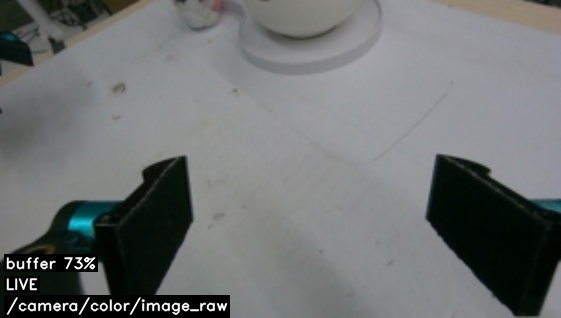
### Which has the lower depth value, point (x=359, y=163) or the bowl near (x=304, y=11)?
point (x=359, y=163)

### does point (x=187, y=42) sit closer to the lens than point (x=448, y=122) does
no

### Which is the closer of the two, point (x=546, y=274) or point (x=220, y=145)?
point (x=546, y=274)

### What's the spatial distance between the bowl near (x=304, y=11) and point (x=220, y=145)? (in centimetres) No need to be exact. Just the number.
15

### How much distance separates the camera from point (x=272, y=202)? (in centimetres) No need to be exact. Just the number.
23

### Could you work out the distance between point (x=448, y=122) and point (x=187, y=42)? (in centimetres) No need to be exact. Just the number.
33

